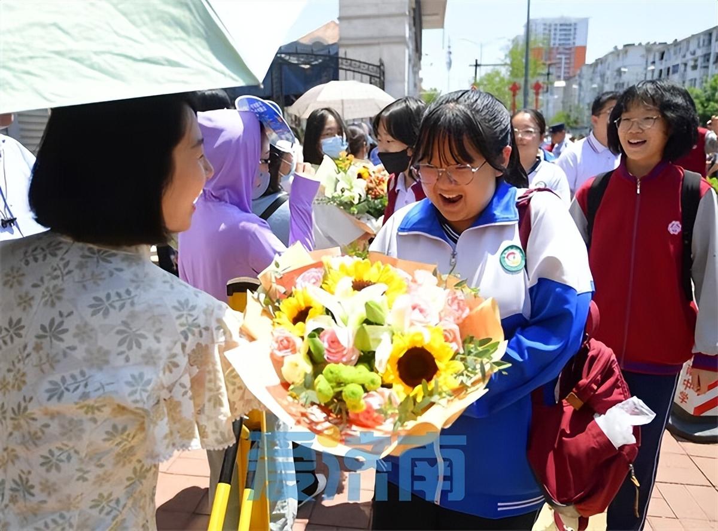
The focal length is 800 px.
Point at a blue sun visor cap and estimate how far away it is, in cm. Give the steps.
Position in the image: (268, 119)
Edges: (245, 96), (293, 144)
Span in pixels = √((293 − 245)² + (144 − 96)²) = 68 px
Physical span ≈ 20.4 cm
Distance from the camera = focal length × physical span ÷ span in pixels = 800 × 20.4 ÷ 68 = 240.0 cm
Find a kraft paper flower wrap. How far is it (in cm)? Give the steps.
Position in the image: (366, 348)
Edges: (243, 331), (508, 366)
Span in pixels = √((508 − 243)² + (366 − 331)²) = 267 px
Physical span ≈ 49.5 cm
Distance from the camera = focal length × physical span ÷ span in pixels = 800 × 49.5 ÷ 267 = 148.3 cm
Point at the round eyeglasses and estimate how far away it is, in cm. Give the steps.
Position in the image: (450, 171)
Edges: (416, 173), (482, 166)
Span in pixels = √((482 − 416)² + (173 − 166)²) = 66 px
Physical span ≈ 14.1 cm
Distance from the camera = focal length × physical span ÷ span in pixels = 800 × 14.1 ÷ 66 = 170.9 cm
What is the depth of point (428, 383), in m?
1.46
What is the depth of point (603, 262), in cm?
223.8
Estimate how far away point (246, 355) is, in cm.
146.9
